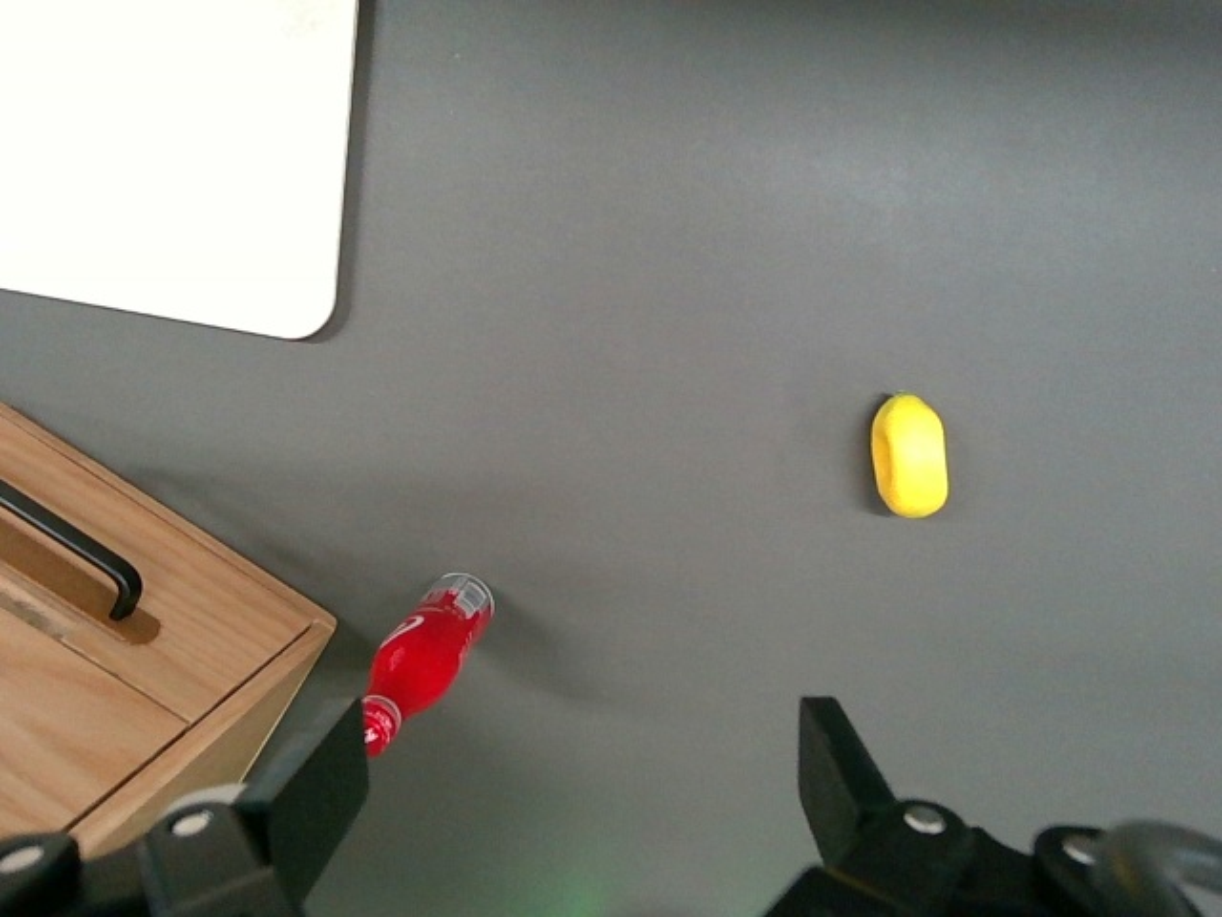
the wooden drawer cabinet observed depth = 39.6 cm
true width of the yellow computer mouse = 4.6 cm
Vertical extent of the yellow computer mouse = 5.3 cm
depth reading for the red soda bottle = 46.4 cm
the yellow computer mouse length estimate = 8.4 cm
